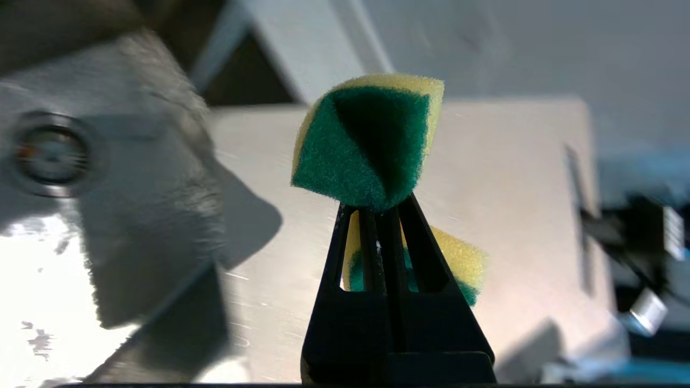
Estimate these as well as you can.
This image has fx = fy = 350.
The image puts point (408, 21) at a depth of 53 centimetres.
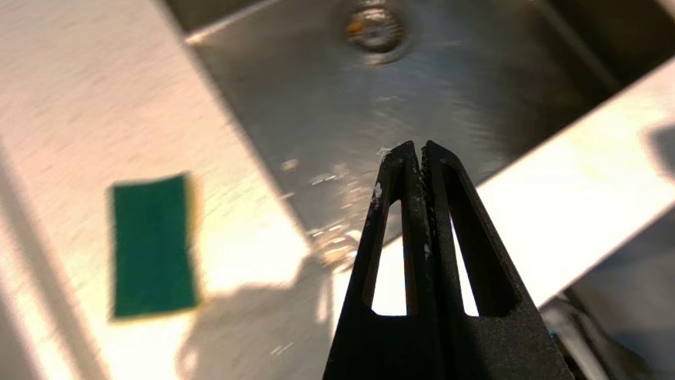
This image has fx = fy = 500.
The image puts point (79, 125) at a depth of 42 centimetres.
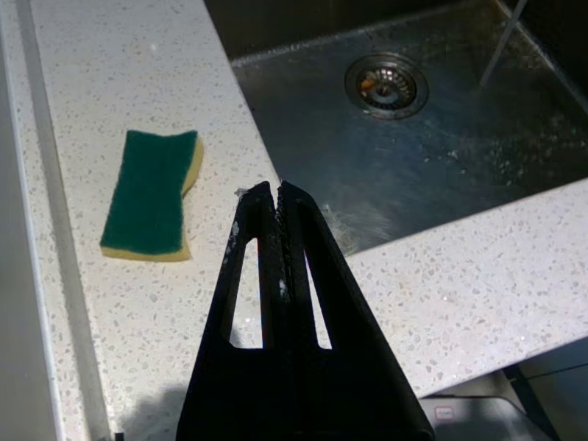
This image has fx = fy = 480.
The image puts point (516, 352) at a depth of 32 centimetres.
